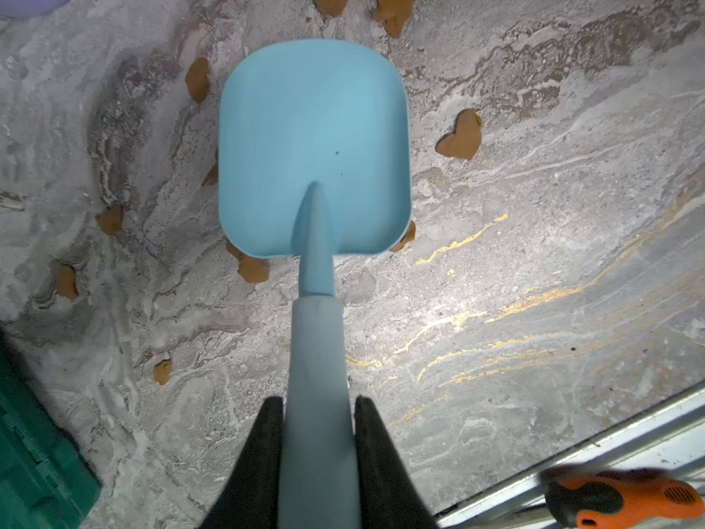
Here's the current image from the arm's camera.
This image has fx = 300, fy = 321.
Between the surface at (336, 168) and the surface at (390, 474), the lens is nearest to the surface at (390, 474).
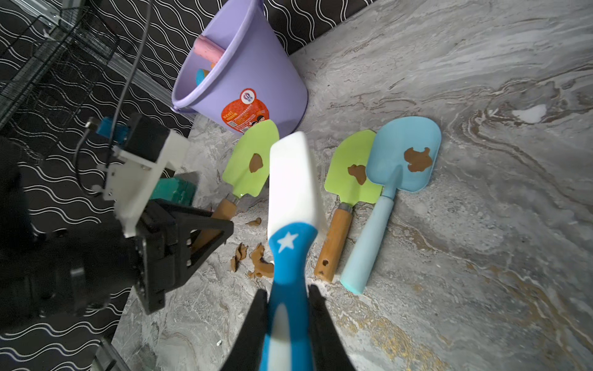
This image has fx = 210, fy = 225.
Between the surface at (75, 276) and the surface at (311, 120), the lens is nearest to the surface at (75, 276).
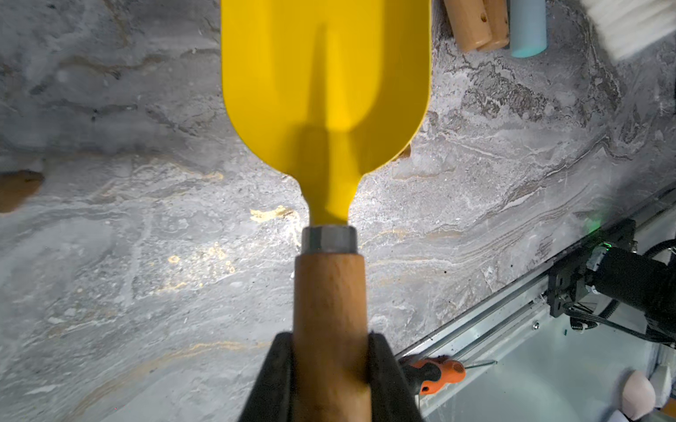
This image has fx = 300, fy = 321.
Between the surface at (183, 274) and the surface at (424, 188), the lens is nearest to the surface at (183, 274).
